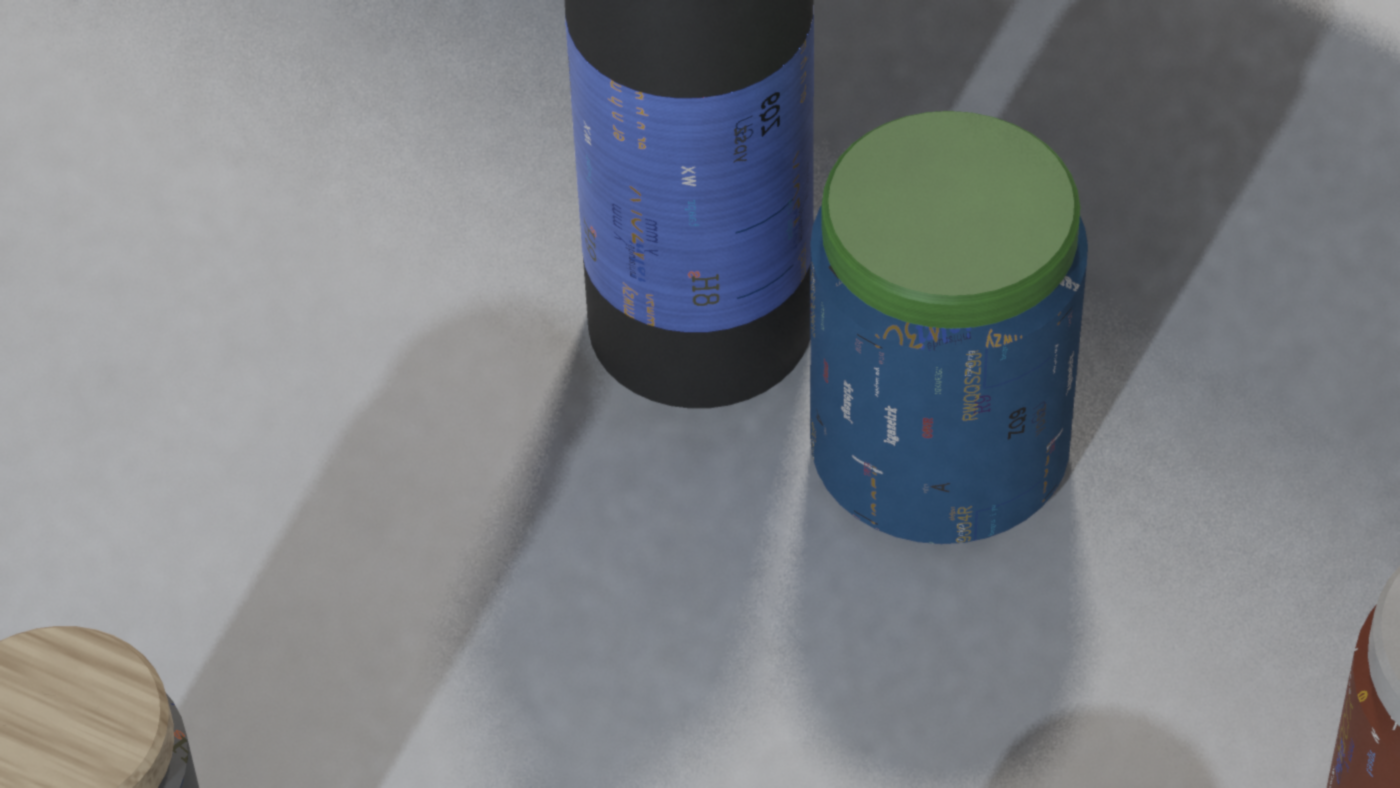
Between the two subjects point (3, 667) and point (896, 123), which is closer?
point (3, 667)

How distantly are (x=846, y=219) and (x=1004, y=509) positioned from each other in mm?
120

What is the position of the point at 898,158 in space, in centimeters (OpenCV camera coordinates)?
(6.0, -7.2, 112.7)

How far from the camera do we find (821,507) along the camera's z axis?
1199 millimetres

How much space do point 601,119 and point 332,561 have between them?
17.3cm

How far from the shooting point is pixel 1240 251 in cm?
126.3

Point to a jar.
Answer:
(945, 326)

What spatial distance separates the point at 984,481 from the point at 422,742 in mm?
193

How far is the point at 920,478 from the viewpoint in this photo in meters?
1.156

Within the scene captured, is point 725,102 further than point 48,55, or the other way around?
point 48,55

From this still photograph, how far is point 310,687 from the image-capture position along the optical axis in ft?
3.806

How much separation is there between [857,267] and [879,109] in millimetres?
215

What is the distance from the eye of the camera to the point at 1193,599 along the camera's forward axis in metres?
1.173

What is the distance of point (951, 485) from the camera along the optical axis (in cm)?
115.7

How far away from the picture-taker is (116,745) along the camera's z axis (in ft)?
3.190

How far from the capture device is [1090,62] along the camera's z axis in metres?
1.319

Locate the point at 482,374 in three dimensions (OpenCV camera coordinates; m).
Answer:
(-0.073, -0.007, 1.237)

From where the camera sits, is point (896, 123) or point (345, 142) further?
point (345, 142)
